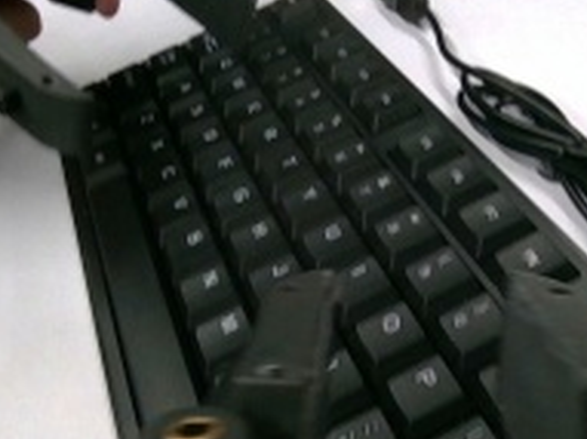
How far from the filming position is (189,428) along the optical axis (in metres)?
0.066

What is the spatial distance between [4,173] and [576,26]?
24.8cm

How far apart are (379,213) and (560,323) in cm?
11.8

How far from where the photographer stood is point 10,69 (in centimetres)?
18.6

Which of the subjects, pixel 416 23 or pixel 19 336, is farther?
pixel 416 23

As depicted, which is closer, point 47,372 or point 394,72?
point 47,372

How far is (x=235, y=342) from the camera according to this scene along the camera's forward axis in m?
0.177

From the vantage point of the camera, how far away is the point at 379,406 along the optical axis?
0.158 meters

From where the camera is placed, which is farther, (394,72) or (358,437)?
(394,72)

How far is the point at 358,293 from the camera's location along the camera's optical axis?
0.578ft

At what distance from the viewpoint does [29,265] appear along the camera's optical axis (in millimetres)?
251

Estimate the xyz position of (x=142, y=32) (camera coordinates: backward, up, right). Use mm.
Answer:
(-356, 95, -75)

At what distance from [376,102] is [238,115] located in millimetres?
53

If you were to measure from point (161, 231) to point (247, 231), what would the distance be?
1.20 inches

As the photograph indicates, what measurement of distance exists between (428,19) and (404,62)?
1.31 inches

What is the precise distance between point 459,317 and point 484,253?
0.024m

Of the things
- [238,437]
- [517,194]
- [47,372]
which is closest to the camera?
[238,437]

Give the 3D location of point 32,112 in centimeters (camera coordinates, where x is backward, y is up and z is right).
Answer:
(-19.0, 2.9, -7.0)

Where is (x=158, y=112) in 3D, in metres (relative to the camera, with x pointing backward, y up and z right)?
(-0.273, 0.042, -0.052)

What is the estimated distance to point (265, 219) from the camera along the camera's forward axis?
0.208 m

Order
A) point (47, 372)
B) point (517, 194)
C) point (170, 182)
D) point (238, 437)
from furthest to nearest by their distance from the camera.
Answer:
point (170, 182) → point (47, 372) → point (517, 194) → point (238, 437)

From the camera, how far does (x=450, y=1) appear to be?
1.016 ft

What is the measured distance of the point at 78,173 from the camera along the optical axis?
26.3cm
